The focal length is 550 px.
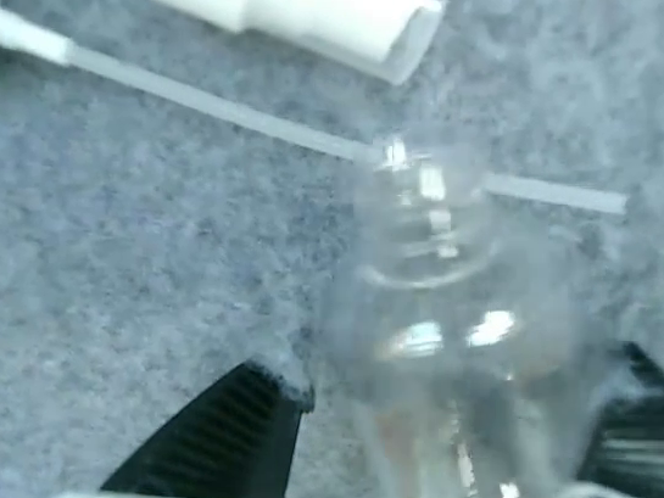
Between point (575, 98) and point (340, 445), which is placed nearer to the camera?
point (575, 98)

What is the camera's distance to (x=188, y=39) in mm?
93

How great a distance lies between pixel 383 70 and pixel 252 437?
0.068m

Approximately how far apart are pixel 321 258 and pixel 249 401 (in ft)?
0.104

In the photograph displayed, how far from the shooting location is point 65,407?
142mm

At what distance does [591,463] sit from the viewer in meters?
0.085

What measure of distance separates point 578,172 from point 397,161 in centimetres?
3.2

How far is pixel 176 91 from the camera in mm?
98

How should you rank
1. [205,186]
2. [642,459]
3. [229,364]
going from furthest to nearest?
1. [229,364]
2. [205,186]
3. [642,459]

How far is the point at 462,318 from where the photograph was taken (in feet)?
0.378

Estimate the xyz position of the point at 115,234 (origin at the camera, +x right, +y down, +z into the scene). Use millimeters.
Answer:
(-45, -3, 114)

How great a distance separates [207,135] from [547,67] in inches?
2.35

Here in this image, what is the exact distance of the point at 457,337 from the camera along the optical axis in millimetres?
117

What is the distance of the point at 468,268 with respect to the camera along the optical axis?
0.361ft

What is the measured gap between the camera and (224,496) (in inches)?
3.41

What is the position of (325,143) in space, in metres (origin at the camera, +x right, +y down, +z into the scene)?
(-0.001, -0.019, 0.100)

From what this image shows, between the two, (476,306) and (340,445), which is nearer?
(476,306)

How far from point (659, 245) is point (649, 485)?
46 mm

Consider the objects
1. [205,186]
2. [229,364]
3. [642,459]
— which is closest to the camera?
[642,459]

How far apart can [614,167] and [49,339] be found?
0.415ft

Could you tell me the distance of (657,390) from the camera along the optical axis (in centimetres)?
9.9

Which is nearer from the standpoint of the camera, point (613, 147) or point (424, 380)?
point (613, 147)

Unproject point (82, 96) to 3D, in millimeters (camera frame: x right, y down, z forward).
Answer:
(-45, -27, 100)
